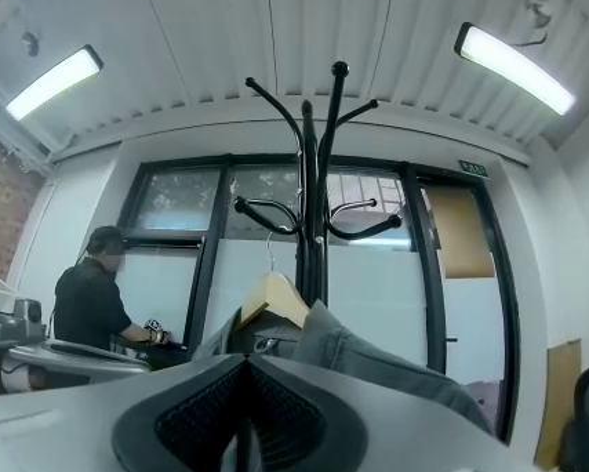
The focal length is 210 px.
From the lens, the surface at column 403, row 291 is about 1.40 m away.
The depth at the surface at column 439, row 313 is 1.28 m.
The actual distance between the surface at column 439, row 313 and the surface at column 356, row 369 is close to 1.55 m.
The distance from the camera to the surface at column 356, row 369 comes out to 0.15 m.
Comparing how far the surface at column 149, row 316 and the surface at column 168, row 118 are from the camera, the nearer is the surface at column 149, row 316.
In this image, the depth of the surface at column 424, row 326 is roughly 1.30 m.
